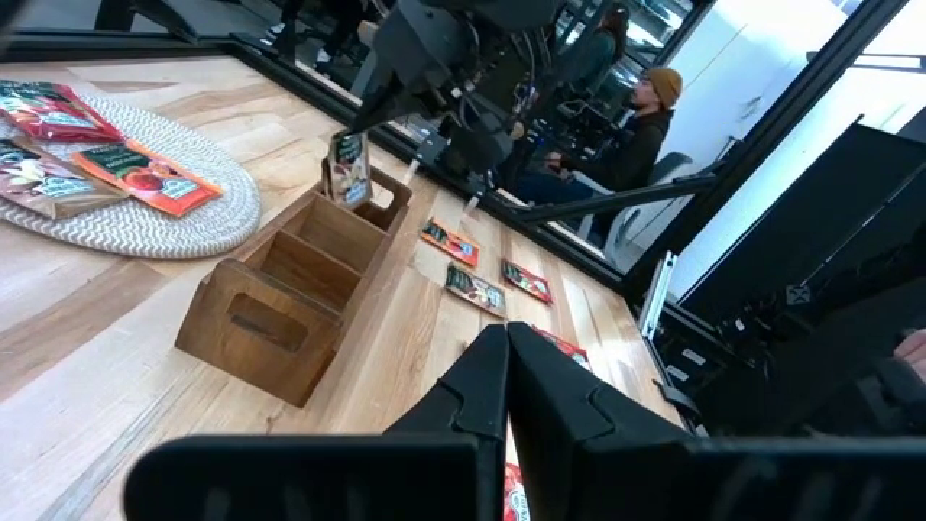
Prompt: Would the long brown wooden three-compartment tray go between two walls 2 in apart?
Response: No.

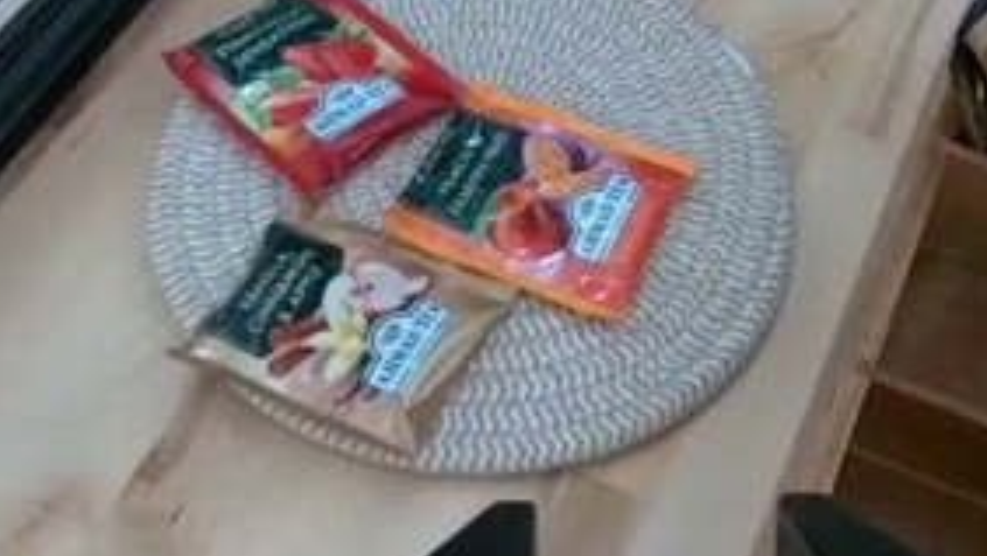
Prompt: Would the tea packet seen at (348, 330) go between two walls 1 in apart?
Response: No.

